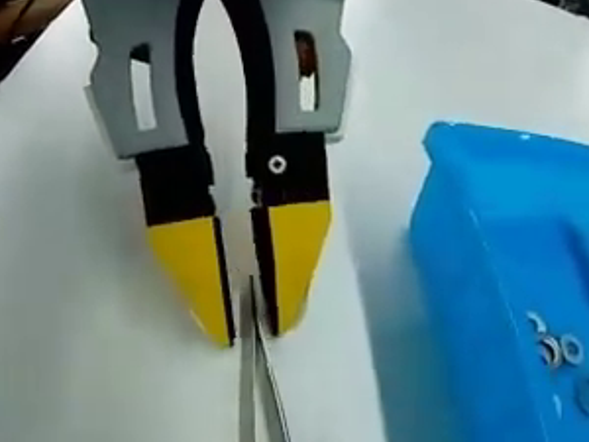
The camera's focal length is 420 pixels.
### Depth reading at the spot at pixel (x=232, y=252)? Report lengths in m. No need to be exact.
0.17

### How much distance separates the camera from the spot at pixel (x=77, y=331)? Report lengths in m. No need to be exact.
0.14

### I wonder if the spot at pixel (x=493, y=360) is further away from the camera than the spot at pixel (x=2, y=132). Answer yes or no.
no

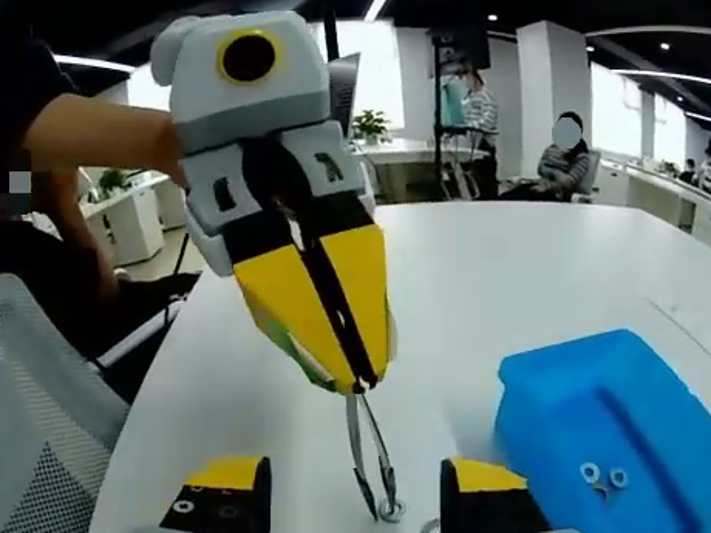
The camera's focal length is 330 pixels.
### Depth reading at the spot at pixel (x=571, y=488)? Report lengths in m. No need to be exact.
0.09

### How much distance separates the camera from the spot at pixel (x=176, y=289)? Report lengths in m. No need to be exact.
0.80

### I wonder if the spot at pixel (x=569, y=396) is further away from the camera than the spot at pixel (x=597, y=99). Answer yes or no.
no

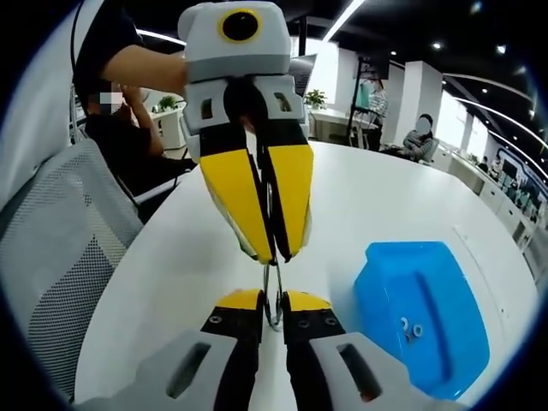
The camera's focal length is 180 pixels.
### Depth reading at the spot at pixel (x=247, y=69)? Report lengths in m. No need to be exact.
0.10

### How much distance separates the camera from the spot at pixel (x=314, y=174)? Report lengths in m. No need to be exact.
0.37

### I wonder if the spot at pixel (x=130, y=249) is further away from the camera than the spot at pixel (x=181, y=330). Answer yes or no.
yes

